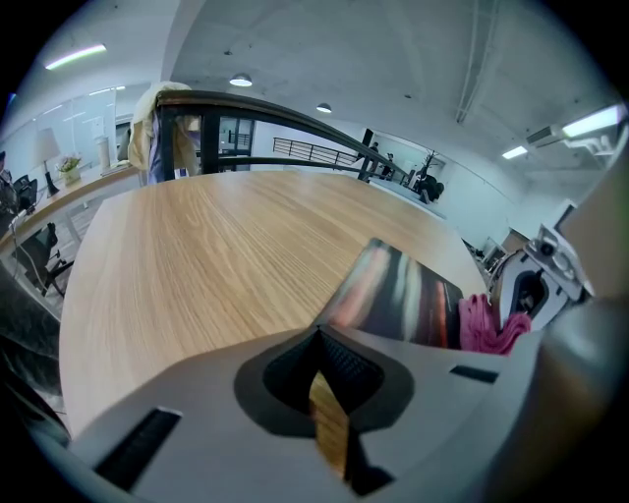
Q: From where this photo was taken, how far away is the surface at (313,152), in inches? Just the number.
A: 206.2
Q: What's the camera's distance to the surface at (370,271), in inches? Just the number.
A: 7.3
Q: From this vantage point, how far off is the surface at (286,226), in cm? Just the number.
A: 22.5
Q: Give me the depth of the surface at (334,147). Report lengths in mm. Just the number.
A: 4816
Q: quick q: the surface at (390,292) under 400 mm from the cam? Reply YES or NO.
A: YES
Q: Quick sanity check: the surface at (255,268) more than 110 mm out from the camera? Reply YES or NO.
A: YES
